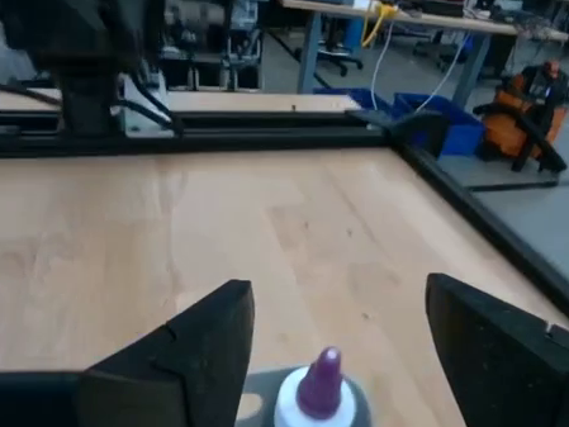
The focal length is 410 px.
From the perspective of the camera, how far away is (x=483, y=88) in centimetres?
341.5

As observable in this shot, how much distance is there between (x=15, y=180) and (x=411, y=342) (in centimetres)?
37.1

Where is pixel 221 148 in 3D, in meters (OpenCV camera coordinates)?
(-0.072, -0.074, 0.474)

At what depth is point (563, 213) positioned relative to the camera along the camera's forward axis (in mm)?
2105

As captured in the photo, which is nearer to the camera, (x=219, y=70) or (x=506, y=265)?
(x=506, y=265)

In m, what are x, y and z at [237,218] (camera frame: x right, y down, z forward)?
(-0.043, 0.005, 0.382)

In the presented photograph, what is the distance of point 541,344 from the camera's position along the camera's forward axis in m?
0.07

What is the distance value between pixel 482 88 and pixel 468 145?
1.28m

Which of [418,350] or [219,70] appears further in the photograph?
[219,70]

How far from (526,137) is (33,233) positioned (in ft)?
8.72

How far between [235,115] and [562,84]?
8.013 feet

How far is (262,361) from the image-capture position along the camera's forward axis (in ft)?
0.86

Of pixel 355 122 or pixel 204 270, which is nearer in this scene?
pixel 204 270

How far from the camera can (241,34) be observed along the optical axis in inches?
74.95

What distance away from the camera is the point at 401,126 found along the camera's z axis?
1.742ft

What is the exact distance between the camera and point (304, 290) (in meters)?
0.32

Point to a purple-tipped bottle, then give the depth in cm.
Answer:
[321, 397], 13.2 cm

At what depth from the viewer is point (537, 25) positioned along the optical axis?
8.106 feet
